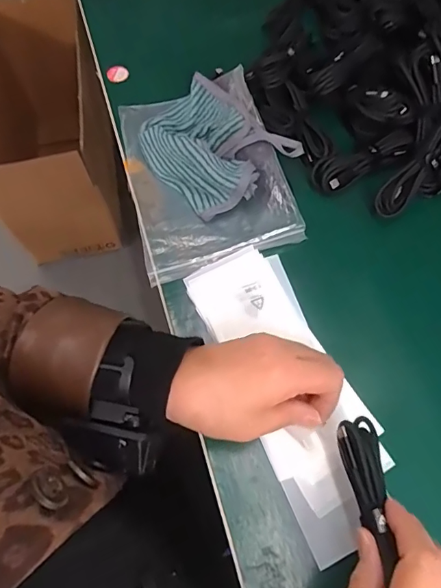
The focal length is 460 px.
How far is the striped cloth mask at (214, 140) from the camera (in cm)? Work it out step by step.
Opposite edges: (167, 108), (251, 196)
Actual size: about 12.0 cm
Size in pixels = sqrt((251 - 167)^2 + (196 - 108)^2) = 122 px
Distance from the camera = focal length * actual size / size in pixels = 460 * 12.0 / 122 = 45.2 cm
